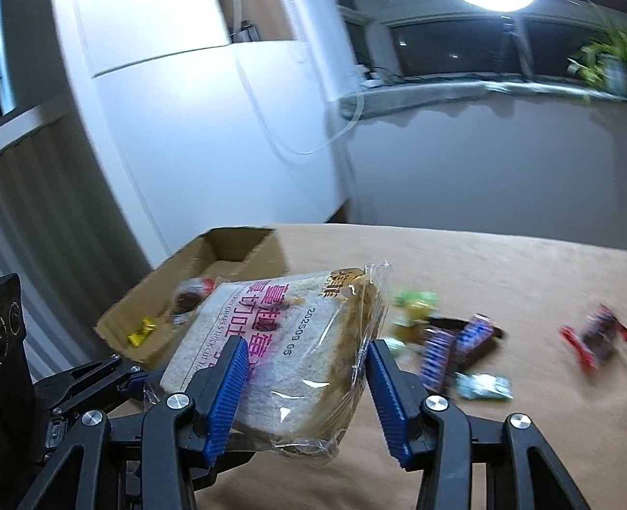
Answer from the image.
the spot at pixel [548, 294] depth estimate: 25.6 centimetres.
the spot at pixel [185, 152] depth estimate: 45.6 centimetres.
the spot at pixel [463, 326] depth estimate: 21.9 centimetres.
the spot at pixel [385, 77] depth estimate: 106.0 centimetres.
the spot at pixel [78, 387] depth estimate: 12.6 centimetres.
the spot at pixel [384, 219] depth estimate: 93.8 centimetres.
